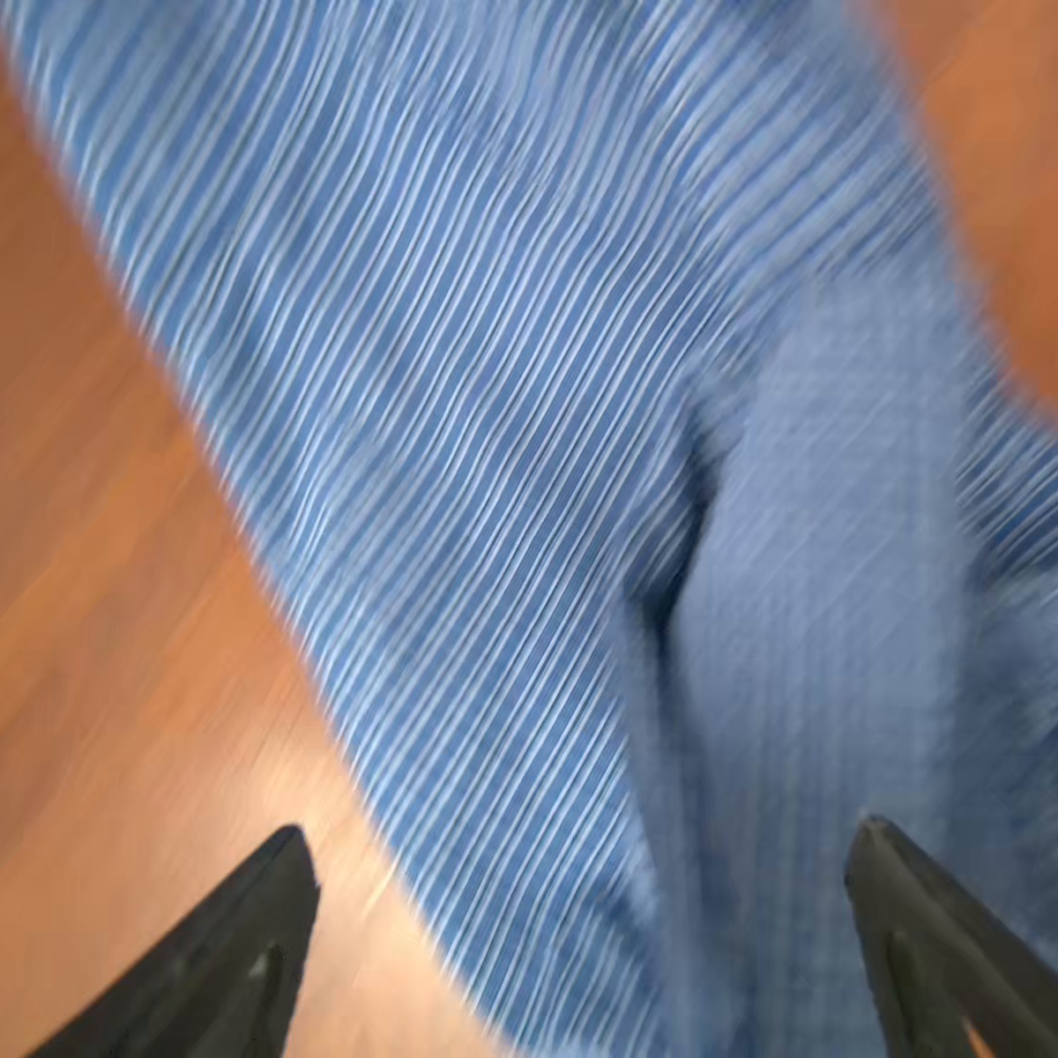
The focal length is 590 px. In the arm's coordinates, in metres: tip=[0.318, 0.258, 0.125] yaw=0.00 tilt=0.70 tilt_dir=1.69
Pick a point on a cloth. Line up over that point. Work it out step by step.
Cloth: at (643, 420)
Going straight down, the gripper lands at: (619, 754)
Error right in the picture ≈ 0.011 m
Error up in the picture ≈ 0.097 m
Picture right, in the arm's axes = (cos(yaw), sin(yaw)) = (cos(0.00), sin(0.00)) = (1.000, 0.000)
Picture up, in the arm's axes = (-sin(yaw), cos(yaw)) = (0.000, 1.000)
Move = error right × picture right + error up × picture up = 0.011 × (1.000, 0.000) + 0.097 × (0.000, 1.000) = (0.011, 0.097) m
Goal = tip + move = (0.318, 0.258) + (0.011, 0.097) = (0.329, 0.355) m
Distance to move = √(0.011² + 0.097²) = 0.098 m
Lined up to begin with (within 0.02 m)? 0.098 ≥ 0.02, so no
